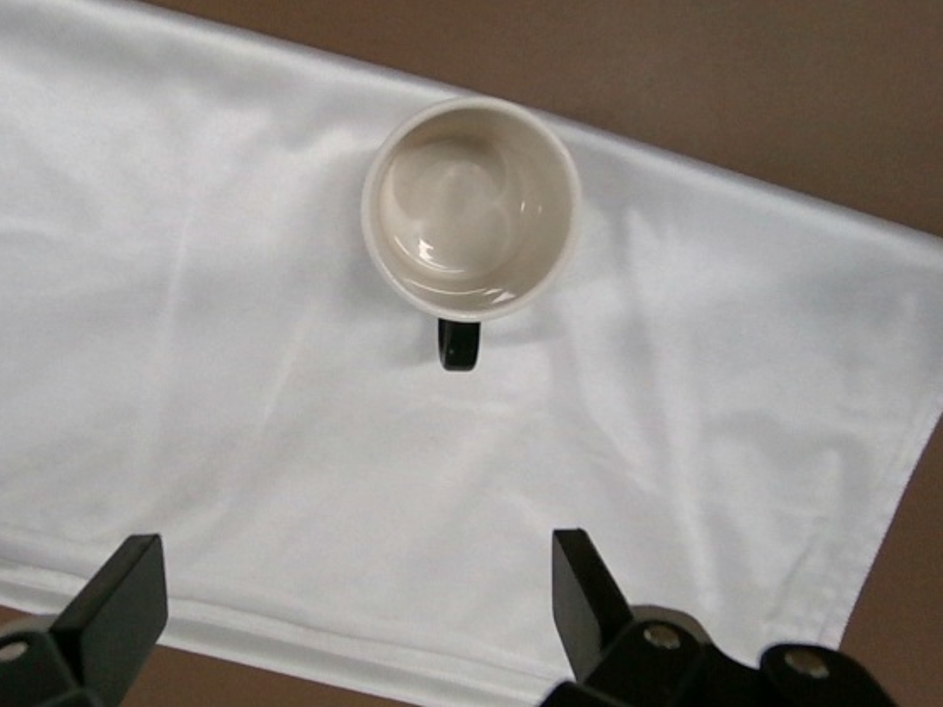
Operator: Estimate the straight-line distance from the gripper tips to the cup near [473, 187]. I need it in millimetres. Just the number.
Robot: 237
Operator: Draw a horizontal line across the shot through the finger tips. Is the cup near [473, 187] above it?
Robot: yes
